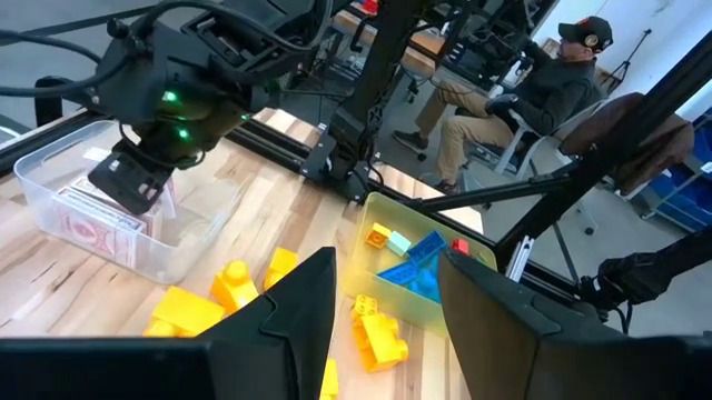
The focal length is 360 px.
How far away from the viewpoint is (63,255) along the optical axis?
0.396m

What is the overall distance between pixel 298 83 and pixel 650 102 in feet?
7.477

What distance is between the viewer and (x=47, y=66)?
71.52 inches

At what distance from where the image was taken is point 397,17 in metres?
0.487

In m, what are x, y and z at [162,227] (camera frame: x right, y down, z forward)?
(-0.259, 0.032, 0.476)

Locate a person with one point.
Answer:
(522,95)

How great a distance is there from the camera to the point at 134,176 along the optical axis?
1.085ft

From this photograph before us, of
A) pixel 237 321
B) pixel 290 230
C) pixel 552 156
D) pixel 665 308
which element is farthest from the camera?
pixel 552 156

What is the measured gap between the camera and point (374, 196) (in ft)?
2.067

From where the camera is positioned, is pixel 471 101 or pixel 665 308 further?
pixel 665 308

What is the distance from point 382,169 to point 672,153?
113.90 inches

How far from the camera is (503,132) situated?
2.163 m

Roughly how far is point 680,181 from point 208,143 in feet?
15.637

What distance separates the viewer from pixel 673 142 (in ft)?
8.520

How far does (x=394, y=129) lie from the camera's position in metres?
2.971

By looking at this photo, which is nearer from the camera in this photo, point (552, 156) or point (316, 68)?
point (316, 68)

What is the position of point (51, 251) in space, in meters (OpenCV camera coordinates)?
(-0.339, 0.053, 0.394)

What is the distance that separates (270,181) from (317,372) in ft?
1.893
